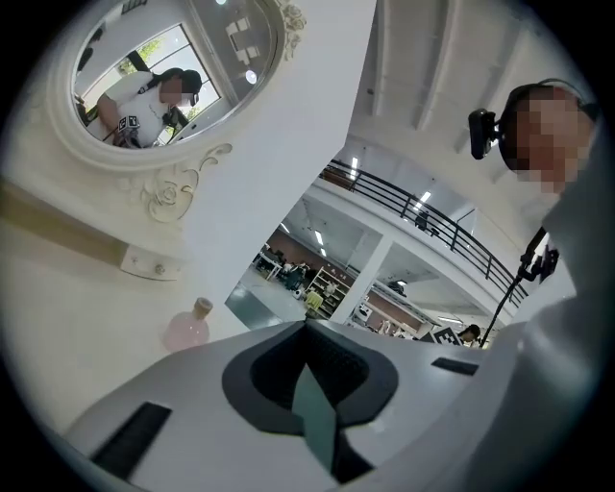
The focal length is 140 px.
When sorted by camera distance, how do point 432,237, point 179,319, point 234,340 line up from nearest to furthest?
point 234,340 → point 179,319 → point 432,237

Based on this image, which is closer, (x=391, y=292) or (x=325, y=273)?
(x=391, y=292)

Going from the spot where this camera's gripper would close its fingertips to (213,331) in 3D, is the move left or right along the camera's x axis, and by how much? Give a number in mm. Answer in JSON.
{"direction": "left", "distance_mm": 244}

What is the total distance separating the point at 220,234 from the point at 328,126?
0.855 m

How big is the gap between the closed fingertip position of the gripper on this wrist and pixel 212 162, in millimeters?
480

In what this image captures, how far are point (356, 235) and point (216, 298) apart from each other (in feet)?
11.100

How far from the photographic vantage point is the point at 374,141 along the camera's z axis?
3.439 m

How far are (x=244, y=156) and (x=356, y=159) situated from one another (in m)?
5.365

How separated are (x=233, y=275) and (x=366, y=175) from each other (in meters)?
3.491

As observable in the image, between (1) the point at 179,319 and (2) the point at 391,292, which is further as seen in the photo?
(2) the point at 391,292

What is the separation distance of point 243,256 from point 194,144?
0.612 metres

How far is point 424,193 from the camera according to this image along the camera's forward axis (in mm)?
3887

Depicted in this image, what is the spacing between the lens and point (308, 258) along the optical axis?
5750 millimetres

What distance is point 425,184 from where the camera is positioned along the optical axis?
359.7 centimetres

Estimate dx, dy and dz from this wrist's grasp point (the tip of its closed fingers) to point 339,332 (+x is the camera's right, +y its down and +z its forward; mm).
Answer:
(14, 4, -25)

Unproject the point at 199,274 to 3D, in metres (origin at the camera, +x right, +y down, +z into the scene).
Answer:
(-0.479, 0.128, 0.553)

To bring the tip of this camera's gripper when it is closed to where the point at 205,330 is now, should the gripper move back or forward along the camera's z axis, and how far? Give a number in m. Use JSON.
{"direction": "forward", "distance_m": 0.096}

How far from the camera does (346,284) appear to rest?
515.6 cm

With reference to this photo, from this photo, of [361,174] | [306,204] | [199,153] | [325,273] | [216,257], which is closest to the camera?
[199,153]

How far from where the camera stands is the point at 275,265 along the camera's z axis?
228.86 inches

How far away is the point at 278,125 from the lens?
0.467 m

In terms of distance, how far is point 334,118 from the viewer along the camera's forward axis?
2.371 feet

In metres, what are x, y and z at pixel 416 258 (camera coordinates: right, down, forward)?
(2.059, 0.249, 2.334)

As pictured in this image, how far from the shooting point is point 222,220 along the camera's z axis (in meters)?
0.527

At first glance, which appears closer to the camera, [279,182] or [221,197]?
[221,197]

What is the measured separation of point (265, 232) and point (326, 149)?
0.691m

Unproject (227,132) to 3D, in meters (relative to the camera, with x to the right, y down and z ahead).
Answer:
(-0.224, -0.322, 0.315)
